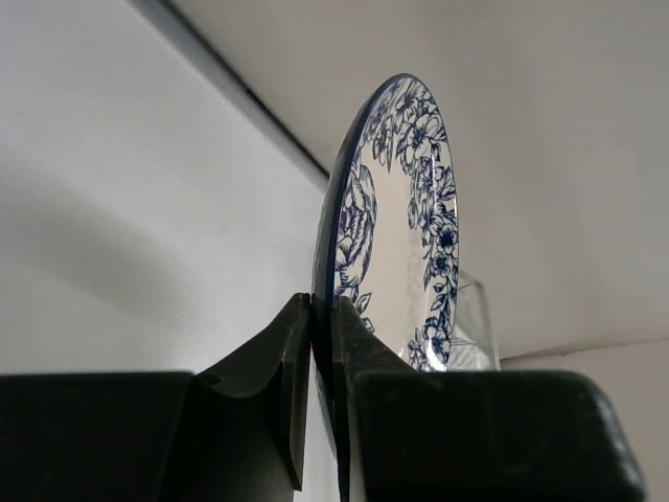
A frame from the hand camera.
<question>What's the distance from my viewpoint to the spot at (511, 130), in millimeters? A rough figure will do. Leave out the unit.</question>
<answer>505</answer>
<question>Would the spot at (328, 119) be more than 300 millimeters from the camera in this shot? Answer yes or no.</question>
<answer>yes</answer>
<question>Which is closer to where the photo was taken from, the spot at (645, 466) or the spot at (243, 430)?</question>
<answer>spot at (243, 430)</answer>
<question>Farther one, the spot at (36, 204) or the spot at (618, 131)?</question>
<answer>spot at (618, 131)</answer>
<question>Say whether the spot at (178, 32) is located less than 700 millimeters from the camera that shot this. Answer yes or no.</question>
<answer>yes</answer>
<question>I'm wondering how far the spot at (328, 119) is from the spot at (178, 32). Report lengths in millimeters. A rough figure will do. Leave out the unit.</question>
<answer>193</answer>
